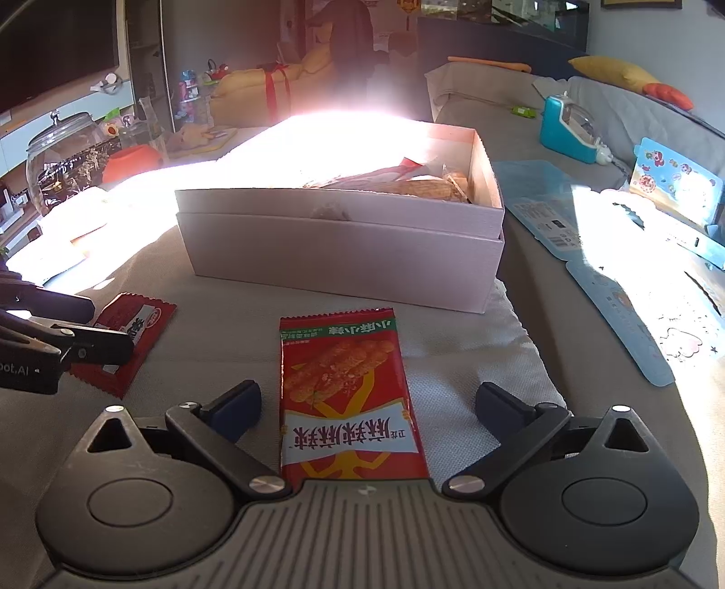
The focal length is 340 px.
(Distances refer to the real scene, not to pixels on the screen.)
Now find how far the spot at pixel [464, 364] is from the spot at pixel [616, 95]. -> 1432mm
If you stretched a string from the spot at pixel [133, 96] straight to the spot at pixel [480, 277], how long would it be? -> 2744mm
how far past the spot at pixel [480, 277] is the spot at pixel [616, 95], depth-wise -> 671mm
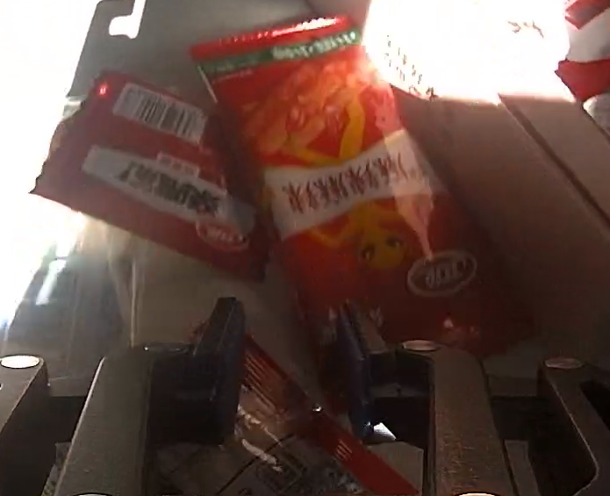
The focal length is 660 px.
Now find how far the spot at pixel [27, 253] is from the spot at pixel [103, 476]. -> 135mm
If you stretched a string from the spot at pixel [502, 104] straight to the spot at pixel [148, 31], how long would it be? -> 162mm
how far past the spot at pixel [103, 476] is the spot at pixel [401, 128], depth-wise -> 146mm
